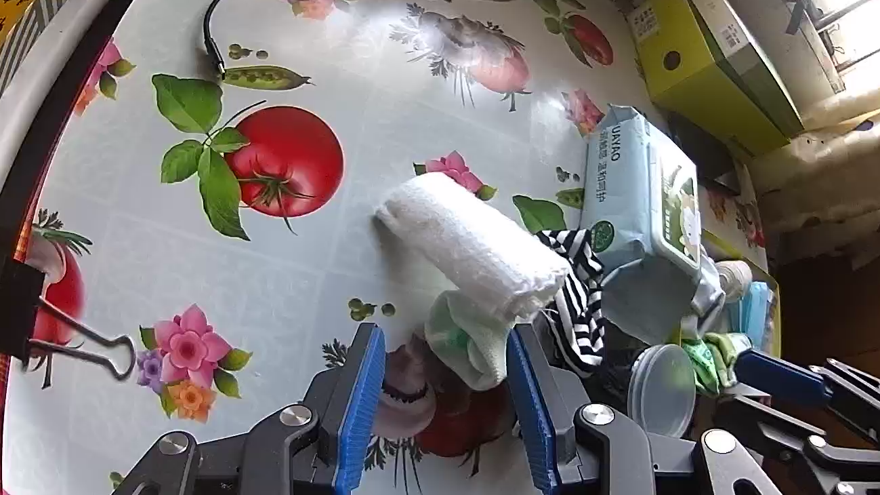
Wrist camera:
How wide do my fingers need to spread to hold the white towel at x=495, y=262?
The estimated width of the white towel at x=495, y=262 is 0.044 m.
